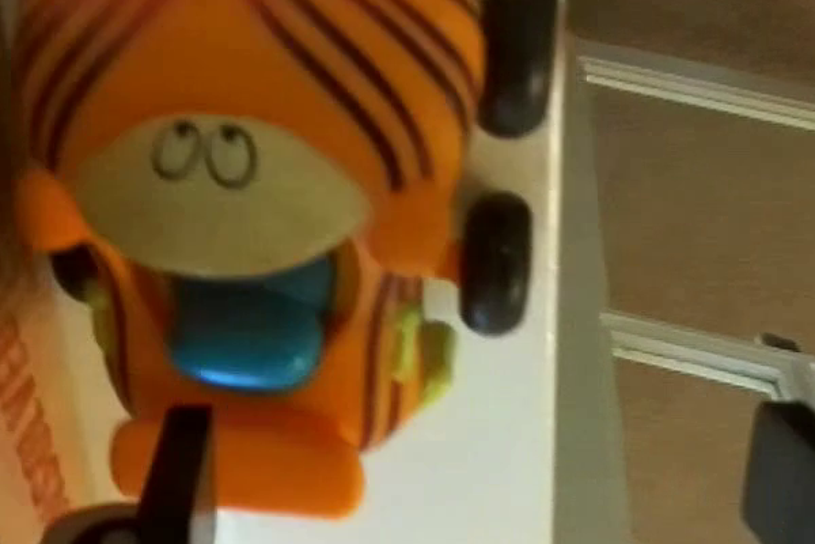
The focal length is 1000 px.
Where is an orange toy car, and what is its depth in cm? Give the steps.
Pixel: (266, 56)
Endpoints: (26, 134), (458, 185)
Apparent size = √((458 - 26)² + (185 - 134)²) = 435 px
Real size ≈ 6.8 cm
Depth = focal length × real size / apparent size = 1000 × 6.8 / 435 = 15.6 cm
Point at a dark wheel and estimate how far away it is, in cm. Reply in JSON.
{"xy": [519, 8], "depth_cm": 17.7}
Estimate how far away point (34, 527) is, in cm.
23.8
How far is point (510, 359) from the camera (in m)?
0.224
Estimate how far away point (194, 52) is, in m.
0.144
